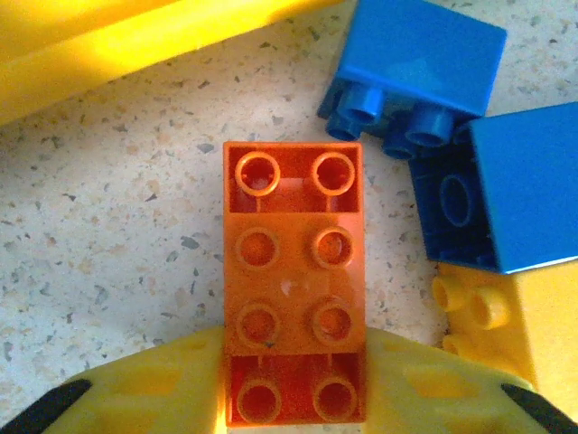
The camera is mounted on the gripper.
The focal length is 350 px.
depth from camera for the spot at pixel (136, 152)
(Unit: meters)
Approx. 0.096 m.

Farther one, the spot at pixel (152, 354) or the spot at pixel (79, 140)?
The spot at pixel (79, 140).

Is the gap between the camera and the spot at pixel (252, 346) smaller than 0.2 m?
Yes.

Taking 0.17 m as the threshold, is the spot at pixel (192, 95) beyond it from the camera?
No.

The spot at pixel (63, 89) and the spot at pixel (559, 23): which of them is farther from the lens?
The spot at pixel (559, 23).

